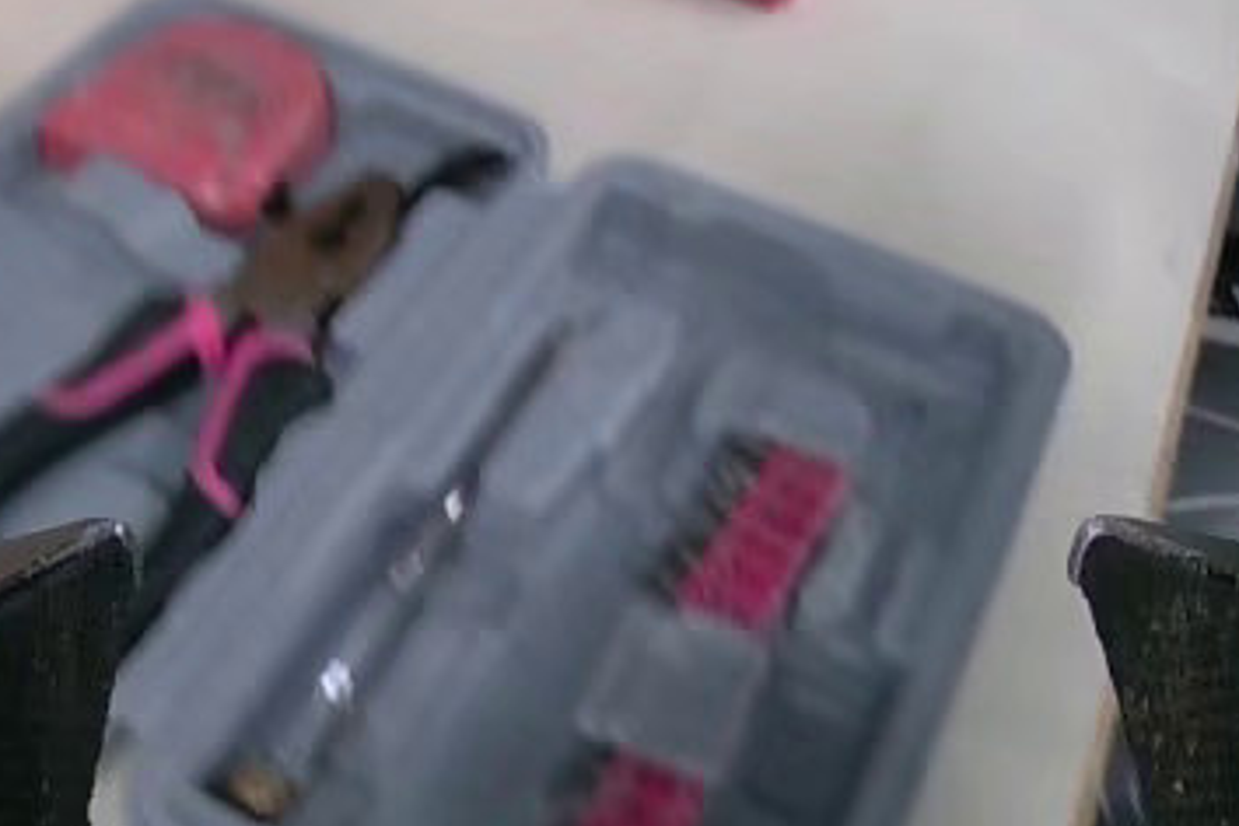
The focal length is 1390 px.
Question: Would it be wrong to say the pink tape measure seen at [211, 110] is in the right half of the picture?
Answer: yes

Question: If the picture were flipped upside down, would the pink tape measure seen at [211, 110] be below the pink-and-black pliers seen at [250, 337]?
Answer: yes

